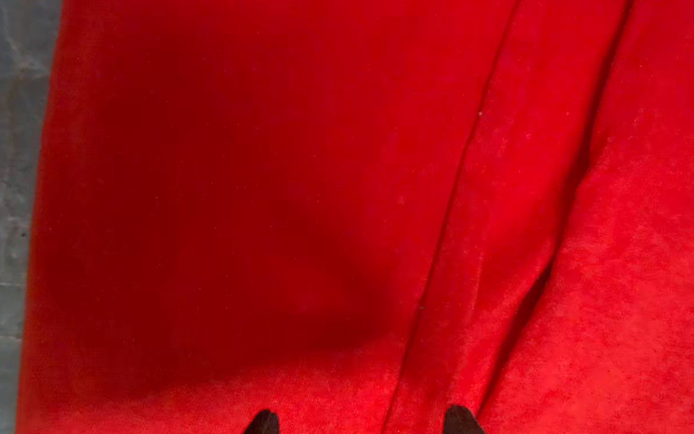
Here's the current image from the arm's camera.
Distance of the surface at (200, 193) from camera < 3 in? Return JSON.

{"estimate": false}

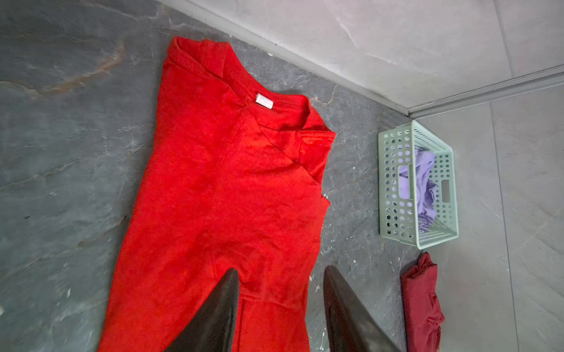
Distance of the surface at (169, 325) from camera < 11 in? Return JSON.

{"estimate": true}

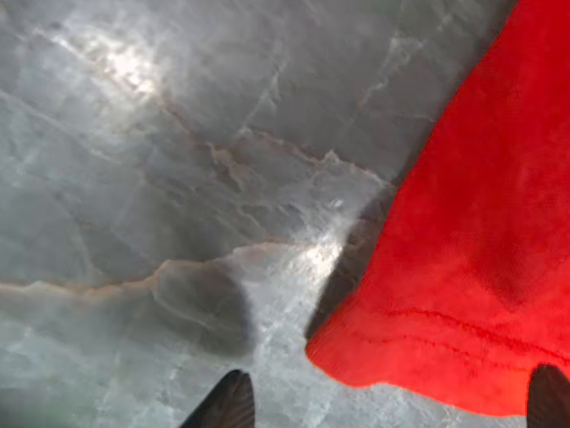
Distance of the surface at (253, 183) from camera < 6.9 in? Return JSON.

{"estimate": true}

